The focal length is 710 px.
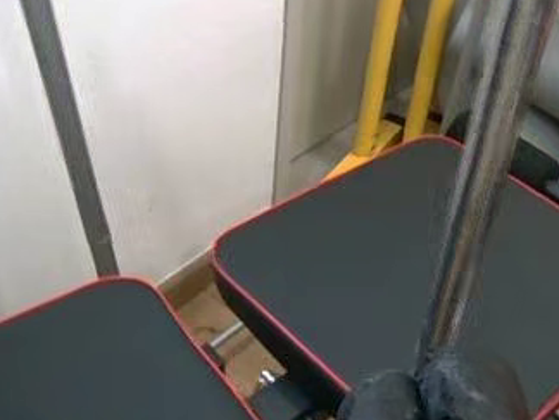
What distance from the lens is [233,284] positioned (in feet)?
1.72

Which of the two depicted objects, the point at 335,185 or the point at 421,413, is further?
the point at 335,185

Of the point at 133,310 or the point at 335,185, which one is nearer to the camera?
the point at 133,310

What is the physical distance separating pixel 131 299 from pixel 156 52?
1.384 feet

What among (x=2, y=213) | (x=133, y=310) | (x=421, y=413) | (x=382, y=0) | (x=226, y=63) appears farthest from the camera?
(x=382, y=0)

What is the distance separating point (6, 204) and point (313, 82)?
2.085 feet

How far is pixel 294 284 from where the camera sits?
52.1cm

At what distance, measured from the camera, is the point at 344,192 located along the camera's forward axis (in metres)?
0.61

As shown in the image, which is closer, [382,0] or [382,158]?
[382,158]

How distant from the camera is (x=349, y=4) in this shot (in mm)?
1239

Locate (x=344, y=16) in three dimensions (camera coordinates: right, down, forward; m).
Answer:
(0.117, -0.338, 1.241)

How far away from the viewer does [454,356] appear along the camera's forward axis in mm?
85

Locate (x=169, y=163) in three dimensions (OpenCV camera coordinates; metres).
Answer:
(-0.139, -0.060, 0.944)

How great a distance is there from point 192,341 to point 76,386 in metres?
0.08

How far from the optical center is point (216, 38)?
909 millimetres

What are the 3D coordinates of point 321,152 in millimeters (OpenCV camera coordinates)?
(88, -113, 1395)

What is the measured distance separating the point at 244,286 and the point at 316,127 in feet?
2.85

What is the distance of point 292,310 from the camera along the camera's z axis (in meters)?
0.50

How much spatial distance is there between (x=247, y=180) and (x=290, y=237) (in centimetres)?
54.5

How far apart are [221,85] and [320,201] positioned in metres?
0.40

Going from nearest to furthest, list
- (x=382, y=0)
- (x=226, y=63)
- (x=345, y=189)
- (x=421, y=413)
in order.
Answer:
(x=421, y=413), (x=345, y=189), (x=226, y=63), (x=382, y=0)

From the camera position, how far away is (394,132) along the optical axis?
4.403 ft

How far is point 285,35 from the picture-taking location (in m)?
1.01
